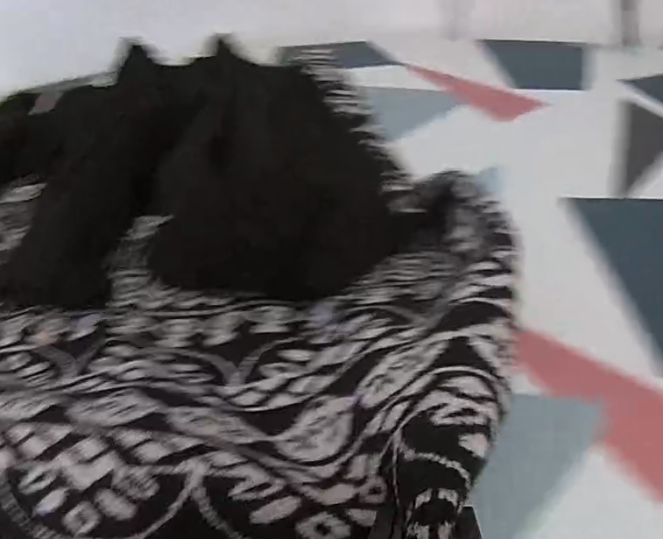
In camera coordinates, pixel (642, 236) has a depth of 340 mm.
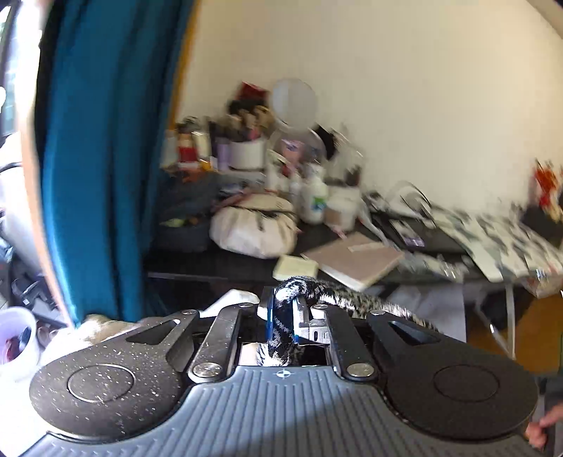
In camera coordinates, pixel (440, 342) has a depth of 65 mm.
